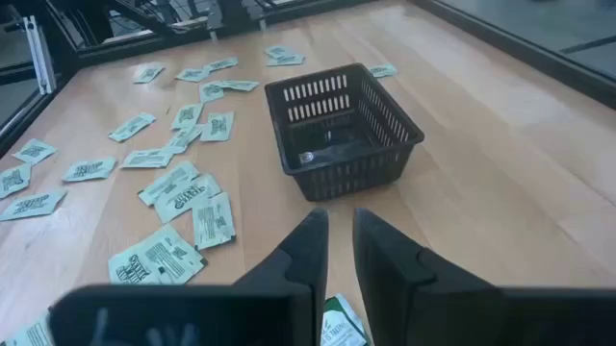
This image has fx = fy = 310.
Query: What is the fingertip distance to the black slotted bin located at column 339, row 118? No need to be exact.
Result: 27cm
